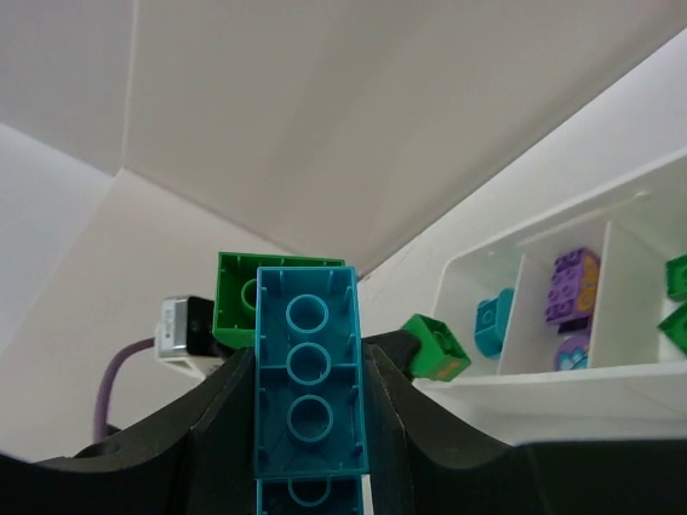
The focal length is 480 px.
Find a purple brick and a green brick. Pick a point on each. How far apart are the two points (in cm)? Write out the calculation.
Purple brick: at (574, 279), depth: about 37.9 cm
Green brick: at (440, 360), depth: about 25.3 cm
Gap across the image: about 14.5 cm
Depth gap = 37.9 - 25.3 = 12.6 cm
Total distance = sqrt(gap across the image^2 + depth gap^2) = sqrt(14.5^2 + 12.6^2) = 19.2 cm
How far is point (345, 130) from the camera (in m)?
0.715
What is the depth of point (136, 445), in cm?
7.5
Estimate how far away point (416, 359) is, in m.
0.263
